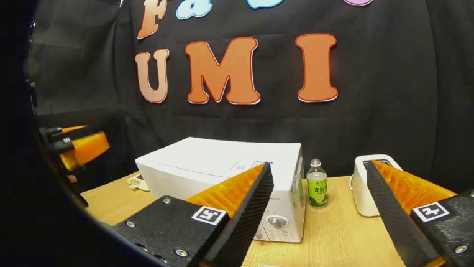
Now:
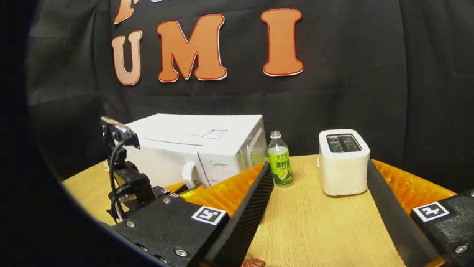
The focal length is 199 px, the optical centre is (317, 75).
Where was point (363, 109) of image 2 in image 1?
[396, 134]
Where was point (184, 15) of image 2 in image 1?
[213, 35]
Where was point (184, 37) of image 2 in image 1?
[214, 59]
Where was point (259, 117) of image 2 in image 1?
[298, 146]
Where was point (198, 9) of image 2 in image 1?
[228, 30]
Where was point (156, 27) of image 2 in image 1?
[184, 47]
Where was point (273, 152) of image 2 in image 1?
[311, 177]
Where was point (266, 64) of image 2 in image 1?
[301, 90]
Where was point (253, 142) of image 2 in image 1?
[298, 175]
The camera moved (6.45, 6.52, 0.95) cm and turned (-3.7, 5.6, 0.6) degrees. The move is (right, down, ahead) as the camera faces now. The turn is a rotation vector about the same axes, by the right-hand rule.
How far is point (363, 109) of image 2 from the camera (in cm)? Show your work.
Match in image 1: (396, 134)
Lens distortion: too large to triangulate
Estimated depth ≈ 83.7 cm
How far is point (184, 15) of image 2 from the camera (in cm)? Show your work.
Match in image 1: (213, 35)
Lens distortion: too large to triangulate
Estimated depth ≈ 73.2 cm
